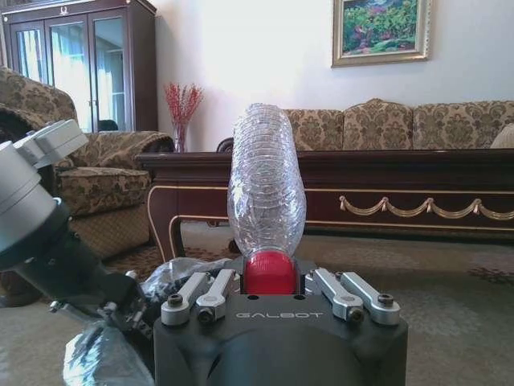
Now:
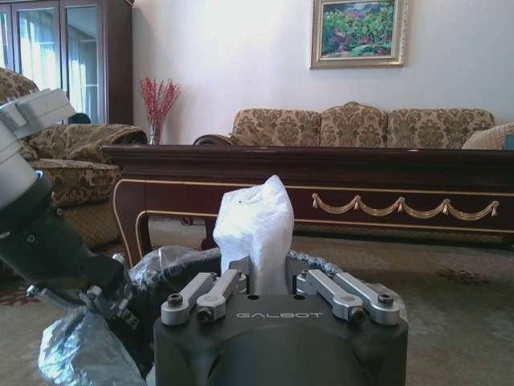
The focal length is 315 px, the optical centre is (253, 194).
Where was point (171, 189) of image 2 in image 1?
[202, 194]
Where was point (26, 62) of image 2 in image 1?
[58, 74]
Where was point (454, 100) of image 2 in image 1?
[484, 92]
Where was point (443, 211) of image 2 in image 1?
[474, 211]
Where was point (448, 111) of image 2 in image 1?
[477, 104]
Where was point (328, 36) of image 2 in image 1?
[348, 33]
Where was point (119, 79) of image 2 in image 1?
[144, 86]
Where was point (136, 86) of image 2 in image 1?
[160, 92]
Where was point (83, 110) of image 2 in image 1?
[111, 117]
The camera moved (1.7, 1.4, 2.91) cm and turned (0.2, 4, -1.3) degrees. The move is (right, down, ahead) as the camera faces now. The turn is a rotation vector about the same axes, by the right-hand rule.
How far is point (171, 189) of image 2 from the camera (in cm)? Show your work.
In image 1: (202, 194)
Lens distortion: small
Corrected for the turn = (202, 194) rotated by (-0.2, -4, 1.3) degrees = (179, 194)
Shift in x = 179 - 171 = 8 px, too small to triangulate
Depth by eye: about 91.5 cm
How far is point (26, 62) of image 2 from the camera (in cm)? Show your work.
In image 1: (58, 74)
Lens distortion: small
Corrected for the turn = (58, 74) rotated by (-0.2, -4, 1.3) degrees = (29, 65)
Shift in x = 29 - 26 = 3 px, too small to triangulate
Depth by eye: about 298.1 cm
